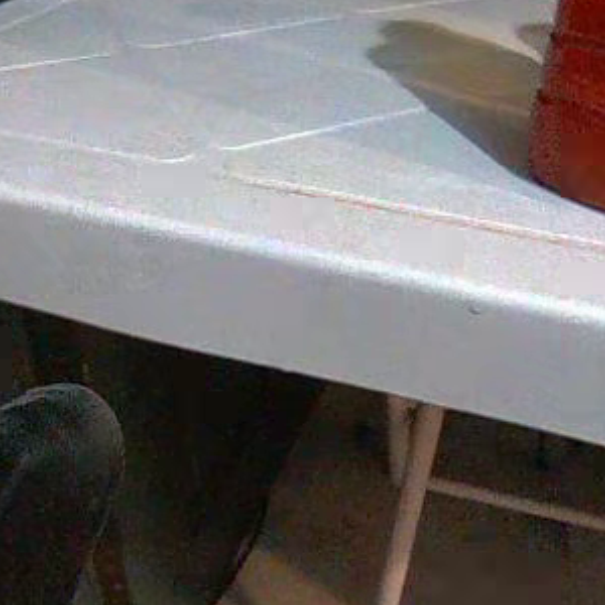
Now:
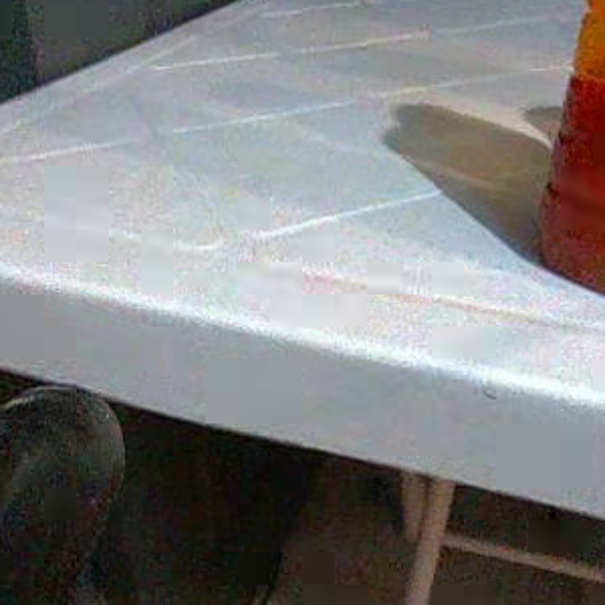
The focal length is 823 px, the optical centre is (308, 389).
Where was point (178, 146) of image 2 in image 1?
[151, 61]
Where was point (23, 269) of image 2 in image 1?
out of view
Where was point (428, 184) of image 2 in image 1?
[415, 99]
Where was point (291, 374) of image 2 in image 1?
[268, 291]
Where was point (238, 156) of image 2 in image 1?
[215, 71]
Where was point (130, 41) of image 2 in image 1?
out of view
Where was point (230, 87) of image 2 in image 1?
[208, 4]
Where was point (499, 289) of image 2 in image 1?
[488, 203]
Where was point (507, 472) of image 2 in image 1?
[495, 394]
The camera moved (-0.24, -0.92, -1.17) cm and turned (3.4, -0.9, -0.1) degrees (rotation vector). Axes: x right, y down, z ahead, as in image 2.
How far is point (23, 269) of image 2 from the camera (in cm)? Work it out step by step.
In image 1: out of view, so can't triangulate
Estimated depth ≈ 25.9 cm
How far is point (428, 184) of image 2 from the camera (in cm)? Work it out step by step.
In image 1: (415, 99)
Lens distortion: small
With the camera's turn undone = (415, 99) rotated by (-3.4, 0.9, 0.1) degrees = (426, 152)
Shift in y = 152 - 184 = -32 px
Pixels from centre = 152 - 389 = -237 px
Depth = (focal length · move down - pixels from centre · move ahead) / shift = (823 · (-0.92) - (-237) · (-1.17)) / (-32) = (-757.16 - 277.29) / (-32) = -1034.45 / (-32) = 32.3 cm
